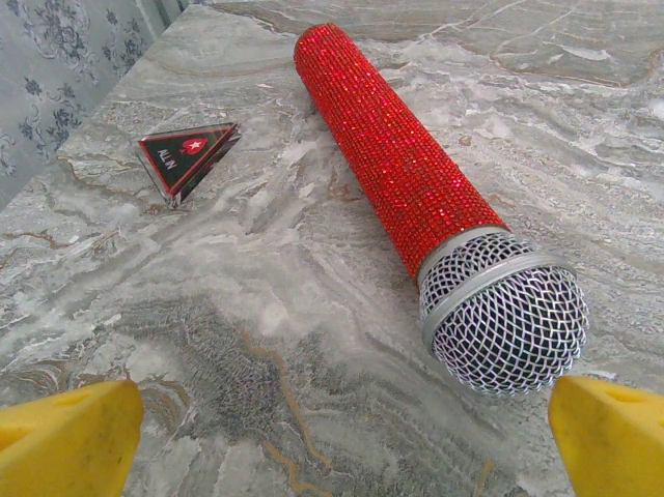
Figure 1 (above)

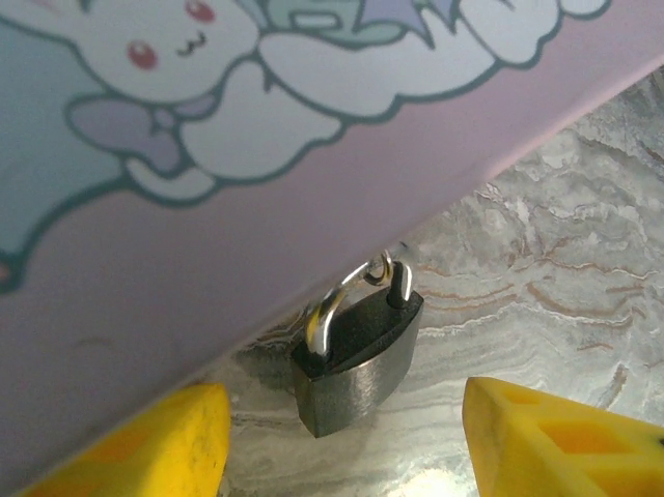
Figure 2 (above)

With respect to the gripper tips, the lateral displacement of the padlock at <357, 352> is 0.003 m right.
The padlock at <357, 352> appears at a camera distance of 0.087 m.
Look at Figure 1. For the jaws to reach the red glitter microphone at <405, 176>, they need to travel 0.024 m right, 0.029 m up and 0.088 m forward.
